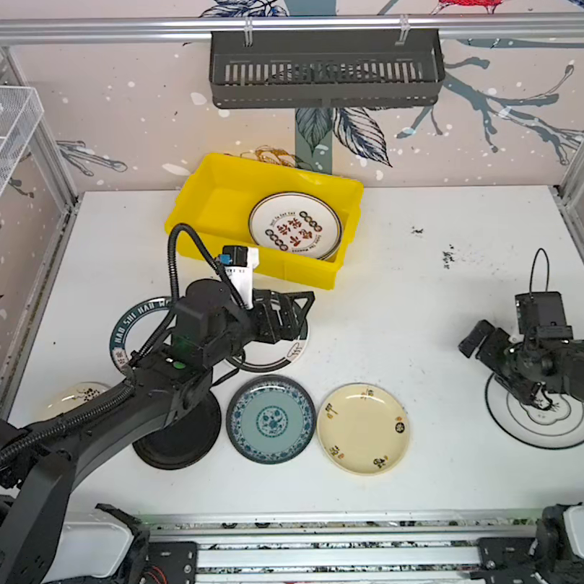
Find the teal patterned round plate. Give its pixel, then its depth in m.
(271, 419), 0.890 m
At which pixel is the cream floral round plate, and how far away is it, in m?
(364, 426), 0.875 m
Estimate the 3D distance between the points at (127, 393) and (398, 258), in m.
0.700
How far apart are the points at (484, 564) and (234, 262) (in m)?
0.554
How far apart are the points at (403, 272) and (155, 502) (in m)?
0.632
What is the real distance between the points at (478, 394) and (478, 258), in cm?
31.7
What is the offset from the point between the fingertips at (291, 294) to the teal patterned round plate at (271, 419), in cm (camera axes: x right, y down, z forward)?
-3.3, 21.8, 4.6
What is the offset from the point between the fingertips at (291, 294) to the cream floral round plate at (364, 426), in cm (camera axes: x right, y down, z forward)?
12.2, 22.5, 3.2
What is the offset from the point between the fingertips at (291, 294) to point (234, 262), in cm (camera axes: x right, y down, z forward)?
-8.0, -5.5, -9.2
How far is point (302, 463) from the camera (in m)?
0.841
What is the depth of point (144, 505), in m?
0.819
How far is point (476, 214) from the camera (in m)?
1.222
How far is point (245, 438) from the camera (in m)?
0.868
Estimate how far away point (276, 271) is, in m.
1.063
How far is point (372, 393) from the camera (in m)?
0.916
